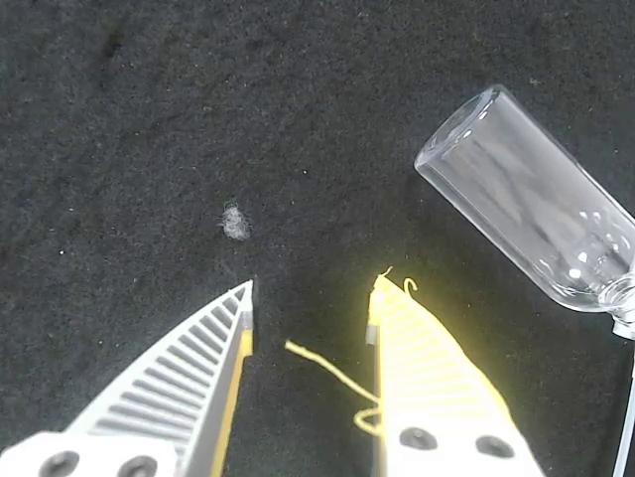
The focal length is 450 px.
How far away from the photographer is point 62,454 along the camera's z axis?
0.216 ft

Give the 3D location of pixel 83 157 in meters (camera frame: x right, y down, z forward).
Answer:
(-0.078, -0.026, 0.159)

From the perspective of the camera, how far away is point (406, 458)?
71mm

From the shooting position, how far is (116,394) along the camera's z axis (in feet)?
0.273

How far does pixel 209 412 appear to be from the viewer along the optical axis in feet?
0.270

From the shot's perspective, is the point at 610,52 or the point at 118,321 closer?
the point at 118,321

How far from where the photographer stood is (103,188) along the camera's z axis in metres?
0.160

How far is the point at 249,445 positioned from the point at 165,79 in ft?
0.450

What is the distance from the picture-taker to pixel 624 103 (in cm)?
21.0

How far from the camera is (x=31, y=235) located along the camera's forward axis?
155mm

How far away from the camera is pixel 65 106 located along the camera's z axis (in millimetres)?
159

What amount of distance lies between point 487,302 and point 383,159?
0.074m

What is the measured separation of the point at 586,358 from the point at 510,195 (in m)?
0.091

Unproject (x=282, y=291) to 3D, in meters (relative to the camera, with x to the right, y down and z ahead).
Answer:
(-0.009, 0.023, 0.171)

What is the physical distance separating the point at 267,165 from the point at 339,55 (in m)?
0.054

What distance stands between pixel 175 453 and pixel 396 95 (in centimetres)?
15.8

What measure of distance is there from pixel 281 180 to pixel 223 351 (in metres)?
0.087

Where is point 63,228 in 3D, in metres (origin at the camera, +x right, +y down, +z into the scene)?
(-0.084, -0.001, 0.157)

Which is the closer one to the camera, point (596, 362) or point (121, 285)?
point (121, 285)

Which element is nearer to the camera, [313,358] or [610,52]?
[313,358]

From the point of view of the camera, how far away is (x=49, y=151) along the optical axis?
0.517ft
